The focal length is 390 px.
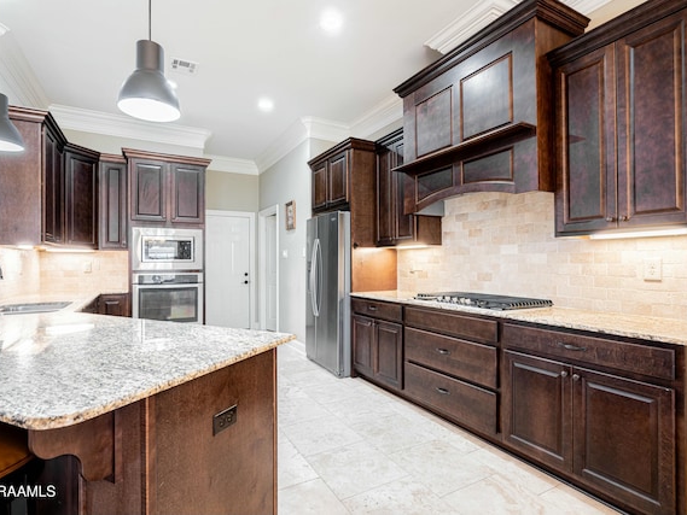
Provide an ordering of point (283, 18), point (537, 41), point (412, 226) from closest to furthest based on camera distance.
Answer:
1. point (537, 41)
2. point (283, 18)
3. point (412, 226)

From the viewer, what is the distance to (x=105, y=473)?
36.9 inches

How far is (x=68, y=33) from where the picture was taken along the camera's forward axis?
291 centimetres

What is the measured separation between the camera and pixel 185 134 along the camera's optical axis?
16.4 feet

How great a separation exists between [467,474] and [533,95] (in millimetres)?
2200

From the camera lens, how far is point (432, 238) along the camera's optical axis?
3.59 meters

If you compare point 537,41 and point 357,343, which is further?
point 357,343

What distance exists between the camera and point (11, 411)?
2.48 feet

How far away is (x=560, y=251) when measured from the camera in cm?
263

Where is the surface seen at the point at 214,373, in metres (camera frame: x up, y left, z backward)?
(-0.36, 0.40, -1.19)

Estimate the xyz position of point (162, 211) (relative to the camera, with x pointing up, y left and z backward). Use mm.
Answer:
(538, 2125, -4482)

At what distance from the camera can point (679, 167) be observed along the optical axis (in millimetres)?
1831

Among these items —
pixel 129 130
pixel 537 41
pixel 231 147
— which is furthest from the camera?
pixel 231 147

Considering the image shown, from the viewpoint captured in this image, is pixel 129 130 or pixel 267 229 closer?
pixel 129 130

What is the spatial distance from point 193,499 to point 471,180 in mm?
2438

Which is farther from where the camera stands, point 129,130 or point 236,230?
point 236,230

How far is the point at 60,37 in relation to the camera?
9.74ft

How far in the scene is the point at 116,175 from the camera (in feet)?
14.3

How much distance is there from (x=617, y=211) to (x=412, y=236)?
1689 millimetres

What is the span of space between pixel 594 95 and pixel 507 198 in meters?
0.95

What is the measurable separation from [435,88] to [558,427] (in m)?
2.37

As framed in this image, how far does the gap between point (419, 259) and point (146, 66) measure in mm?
2845

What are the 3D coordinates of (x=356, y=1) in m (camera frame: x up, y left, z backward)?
(1.73, -0.09, -2.62)
